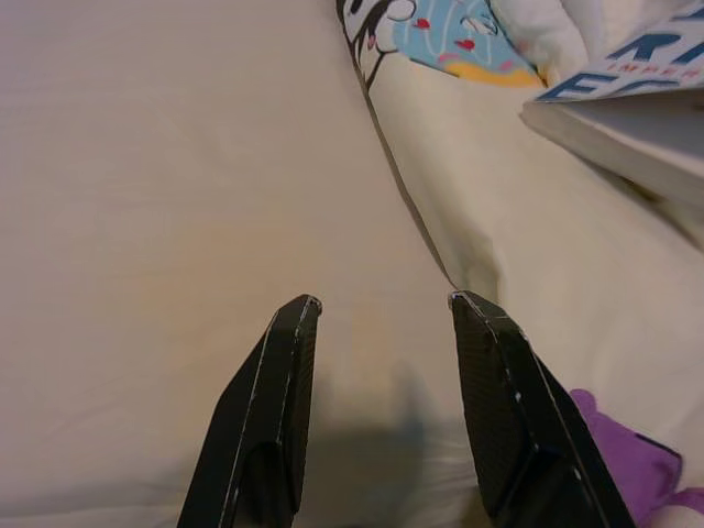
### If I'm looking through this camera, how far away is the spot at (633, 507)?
About 17 centimetres.

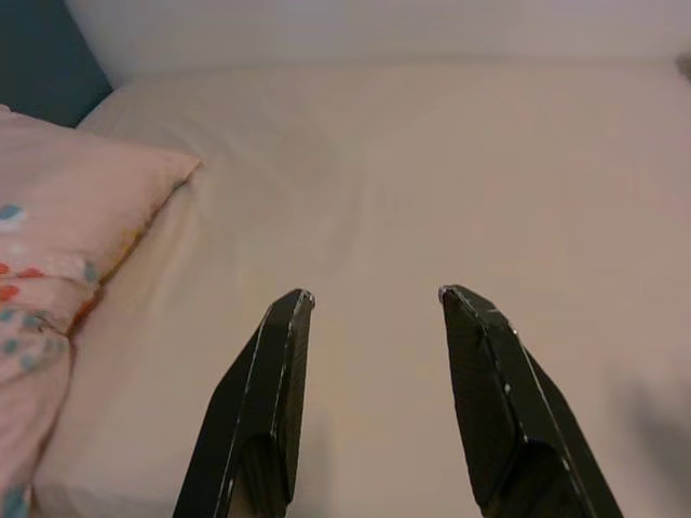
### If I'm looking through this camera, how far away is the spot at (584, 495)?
About 6 centimetres.

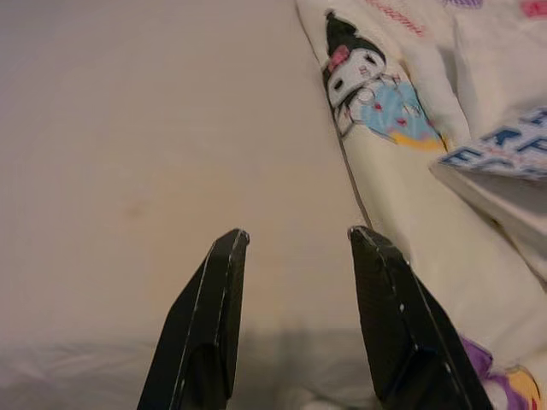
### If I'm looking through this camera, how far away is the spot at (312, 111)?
About 49 centimetres.

